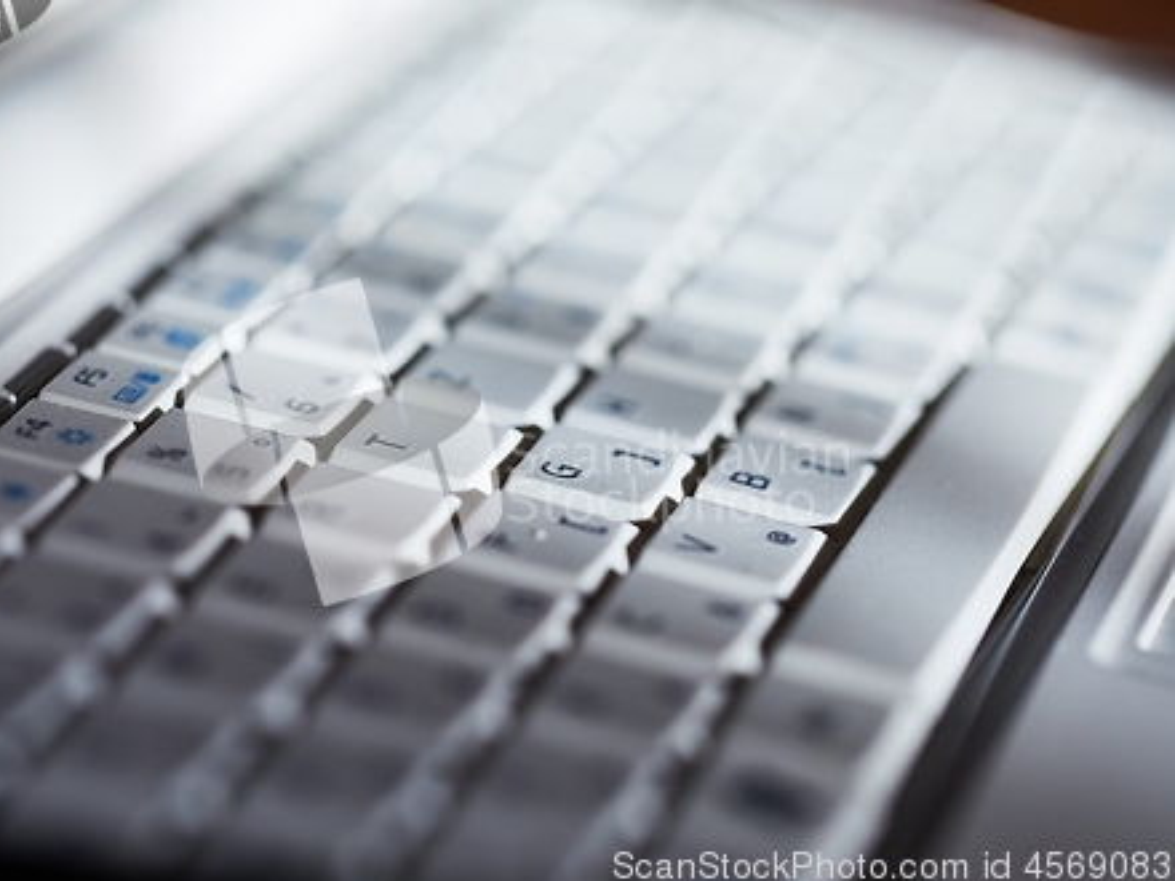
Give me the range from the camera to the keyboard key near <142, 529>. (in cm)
18 centimetres
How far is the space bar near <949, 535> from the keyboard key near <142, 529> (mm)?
70 millimetres
